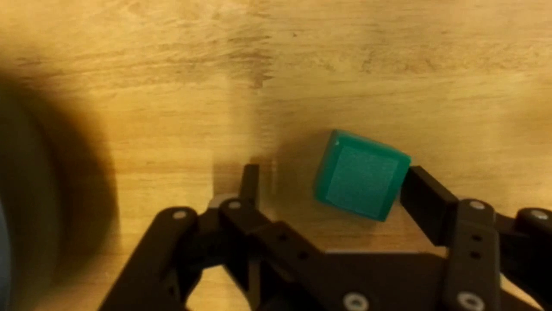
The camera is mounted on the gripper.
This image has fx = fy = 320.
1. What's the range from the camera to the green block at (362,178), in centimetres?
13.5
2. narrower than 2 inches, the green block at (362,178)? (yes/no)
Yes
